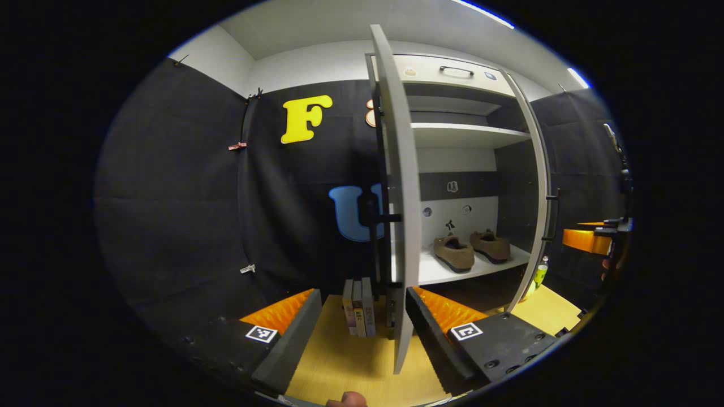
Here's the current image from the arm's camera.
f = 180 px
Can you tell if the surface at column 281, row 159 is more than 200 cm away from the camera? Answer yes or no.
no
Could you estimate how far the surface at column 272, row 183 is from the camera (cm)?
86.1 cm
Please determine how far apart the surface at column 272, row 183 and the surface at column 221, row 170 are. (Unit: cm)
29.4 cm
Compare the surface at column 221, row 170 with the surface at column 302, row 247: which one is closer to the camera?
the surface at column 221, row 170
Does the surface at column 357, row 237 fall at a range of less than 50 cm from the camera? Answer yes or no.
no
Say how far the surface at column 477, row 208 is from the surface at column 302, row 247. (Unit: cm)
89.7 cm
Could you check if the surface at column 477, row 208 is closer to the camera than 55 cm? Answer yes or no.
no
